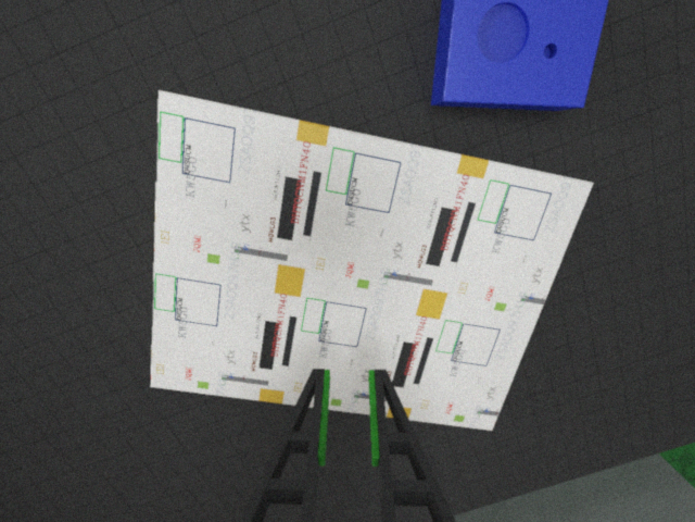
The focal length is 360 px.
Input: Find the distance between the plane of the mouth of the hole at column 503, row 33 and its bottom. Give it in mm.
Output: 3 mm
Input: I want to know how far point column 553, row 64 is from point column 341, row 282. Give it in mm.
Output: 162 mm
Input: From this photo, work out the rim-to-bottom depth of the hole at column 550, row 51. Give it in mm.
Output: 7 mm
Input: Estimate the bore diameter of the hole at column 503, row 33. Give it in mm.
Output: 27 mm
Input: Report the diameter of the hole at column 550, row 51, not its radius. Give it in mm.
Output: 7 mm
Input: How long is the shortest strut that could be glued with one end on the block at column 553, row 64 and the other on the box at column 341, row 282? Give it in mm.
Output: 26 mm
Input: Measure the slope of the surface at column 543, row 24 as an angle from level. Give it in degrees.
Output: 0°
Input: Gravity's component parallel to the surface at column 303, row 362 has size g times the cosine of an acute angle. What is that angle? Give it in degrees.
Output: 90°
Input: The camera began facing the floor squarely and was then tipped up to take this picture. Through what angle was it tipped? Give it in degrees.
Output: 19°
